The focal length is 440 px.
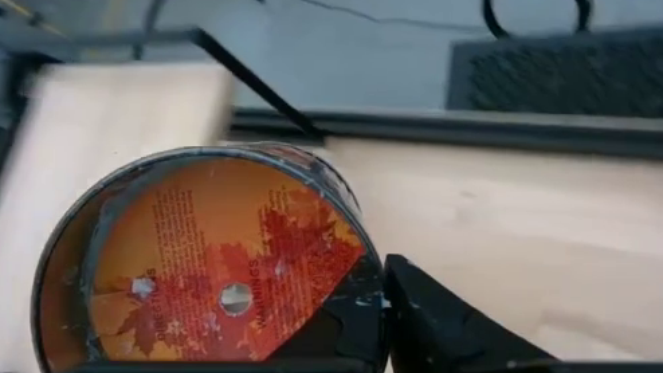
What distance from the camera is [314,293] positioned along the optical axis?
0.391 feet

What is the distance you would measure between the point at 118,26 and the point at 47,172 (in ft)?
6.983

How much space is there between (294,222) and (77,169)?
0.272 m

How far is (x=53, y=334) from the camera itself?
11.3cm

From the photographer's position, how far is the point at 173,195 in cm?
11.7

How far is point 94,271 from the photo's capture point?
0.119m

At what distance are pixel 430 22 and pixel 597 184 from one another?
47.44 inches

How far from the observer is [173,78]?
1.006 feet

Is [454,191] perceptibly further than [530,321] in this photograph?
Yes

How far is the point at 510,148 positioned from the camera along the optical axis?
0.342 m

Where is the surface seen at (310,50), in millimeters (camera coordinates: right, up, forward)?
(-74, 484, 1567)

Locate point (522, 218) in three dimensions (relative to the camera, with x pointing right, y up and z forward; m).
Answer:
(0.144, -0.024, 0.323)

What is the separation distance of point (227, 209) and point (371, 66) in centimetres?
138.5

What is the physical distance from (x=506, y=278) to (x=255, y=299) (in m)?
0.248

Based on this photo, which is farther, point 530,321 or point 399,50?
point 399,50

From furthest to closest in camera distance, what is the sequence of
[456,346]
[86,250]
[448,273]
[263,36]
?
[263,36] → [448,273] → [86,250] → [456,346]

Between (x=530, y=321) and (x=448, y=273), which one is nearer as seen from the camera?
(x=530, y=321)

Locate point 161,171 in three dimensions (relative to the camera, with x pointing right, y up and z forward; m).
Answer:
(-0.045, 0.004, 0.117)

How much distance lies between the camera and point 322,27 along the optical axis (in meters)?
1.576

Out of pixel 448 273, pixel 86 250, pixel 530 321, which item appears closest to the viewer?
pixel 86 250

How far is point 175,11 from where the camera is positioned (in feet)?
6.501

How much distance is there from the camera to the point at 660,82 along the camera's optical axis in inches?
21.98

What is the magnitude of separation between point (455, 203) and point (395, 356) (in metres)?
0.274
